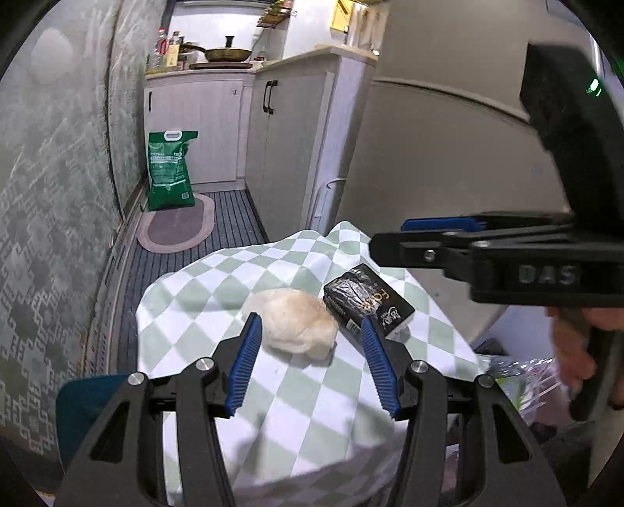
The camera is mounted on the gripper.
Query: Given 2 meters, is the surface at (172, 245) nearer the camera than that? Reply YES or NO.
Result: YES.
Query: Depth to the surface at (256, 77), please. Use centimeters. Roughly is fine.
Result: Around 95 centimeters.
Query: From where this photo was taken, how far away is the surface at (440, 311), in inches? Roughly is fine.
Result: That's 9 inches.
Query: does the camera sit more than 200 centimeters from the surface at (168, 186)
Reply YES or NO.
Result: NO.
